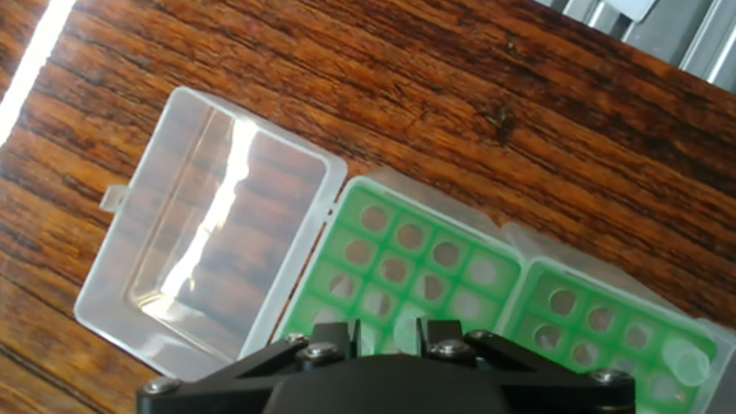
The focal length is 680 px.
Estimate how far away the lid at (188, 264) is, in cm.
39.3
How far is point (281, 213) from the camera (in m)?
0.431
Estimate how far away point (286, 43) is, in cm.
43.1
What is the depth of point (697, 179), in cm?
42.2
